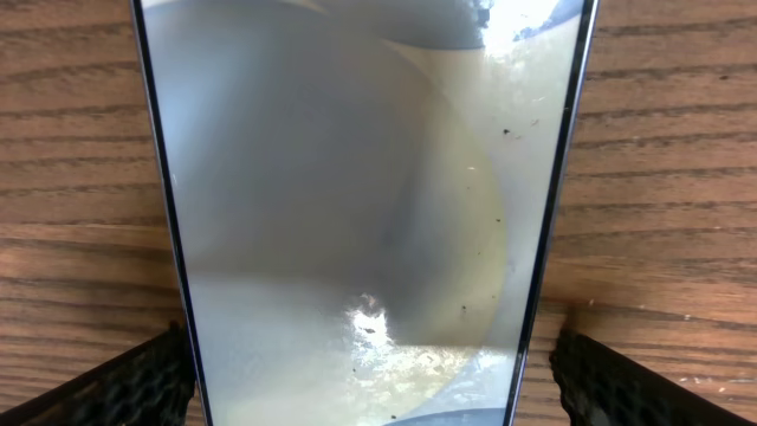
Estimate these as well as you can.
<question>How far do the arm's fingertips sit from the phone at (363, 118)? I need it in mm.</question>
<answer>about 57 millimeters</answer>
